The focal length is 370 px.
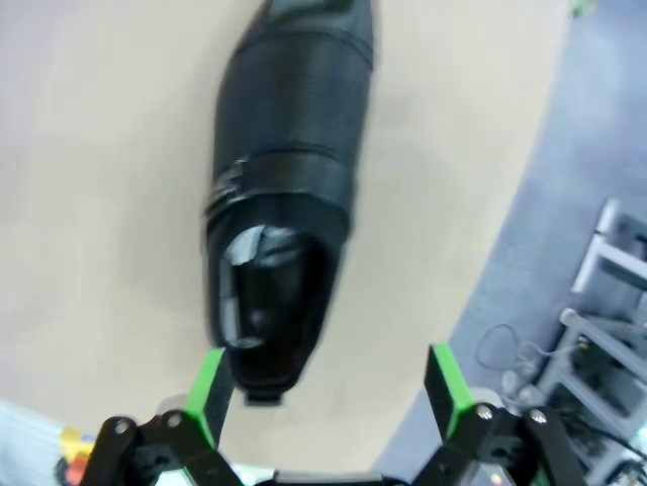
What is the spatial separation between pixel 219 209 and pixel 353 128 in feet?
0.260

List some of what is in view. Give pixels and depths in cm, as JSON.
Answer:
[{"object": "shoe", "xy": [288, 193], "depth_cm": 15.9}]

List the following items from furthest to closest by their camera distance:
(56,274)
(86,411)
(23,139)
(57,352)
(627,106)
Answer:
1. (627,106)
2. (86,411)
3. (57,352)
4. (56,274)
5. (23,139)

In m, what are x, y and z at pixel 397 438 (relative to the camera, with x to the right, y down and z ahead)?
(0.386, 0.978, 1.716)

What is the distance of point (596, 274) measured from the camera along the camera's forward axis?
1.591 metres

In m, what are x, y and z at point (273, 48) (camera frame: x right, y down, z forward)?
(-0.028, -0.111, 0.180)

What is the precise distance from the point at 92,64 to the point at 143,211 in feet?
0.372

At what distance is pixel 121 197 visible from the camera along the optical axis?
23.2 centimetres

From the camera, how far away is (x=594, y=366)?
1489 millimetres

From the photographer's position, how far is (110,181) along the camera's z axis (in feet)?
0.742

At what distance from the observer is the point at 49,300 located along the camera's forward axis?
244 millimetres

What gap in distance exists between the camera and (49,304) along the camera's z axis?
24.5 centimetres

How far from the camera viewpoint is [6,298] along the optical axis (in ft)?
0.768

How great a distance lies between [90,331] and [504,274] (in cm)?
153.1

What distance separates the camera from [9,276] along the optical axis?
0.752ft

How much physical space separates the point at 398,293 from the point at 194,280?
16.5 centimetres

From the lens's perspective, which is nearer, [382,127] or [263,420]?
[382,127]

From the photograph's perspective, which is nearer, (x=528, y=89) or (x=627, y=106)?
(x=528, y=89)
